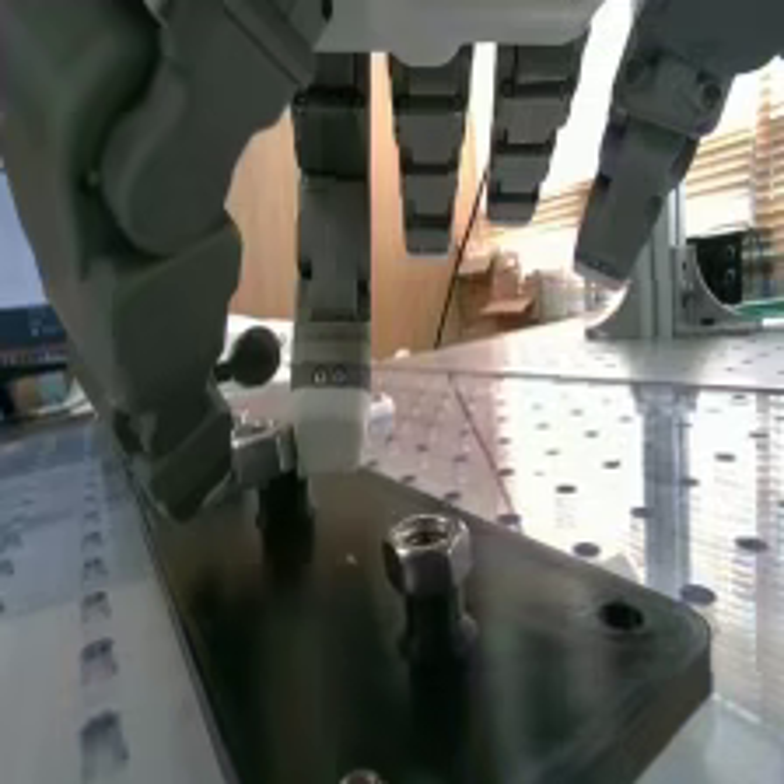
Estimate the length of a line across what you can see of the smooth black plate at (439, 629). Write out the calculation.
True size ~ 9.0 cm
Edges: (183, 629), (705, 629)
Apparent size = 705 - 183 = 522 px
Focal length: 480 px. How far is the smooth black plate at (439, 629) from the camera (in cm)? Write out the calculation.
Depth = focal length * true size / apparent size = 480 * 9.0 / 522 = 8.3 cm
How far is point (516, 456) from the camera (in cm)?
18.2
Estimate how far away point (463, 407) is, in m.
0.27
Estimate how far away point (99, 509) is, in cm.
19.2
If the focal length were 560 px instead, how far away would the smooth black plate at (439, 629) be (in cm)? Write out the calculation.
Depth = focal length * true size / apparent size = 560 * 9.0 / 522 = 9.7 cm
